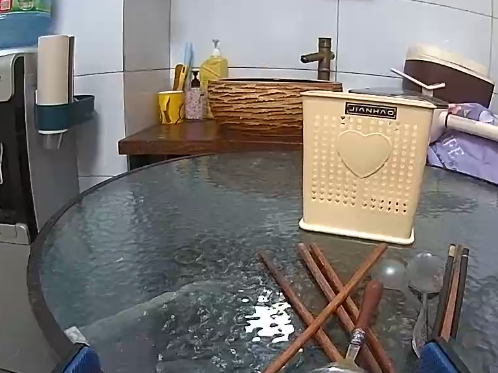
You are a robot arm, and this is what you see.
object width the cream perforated utensil holder at pixel (x=363, y=143) - 12.9 cm.
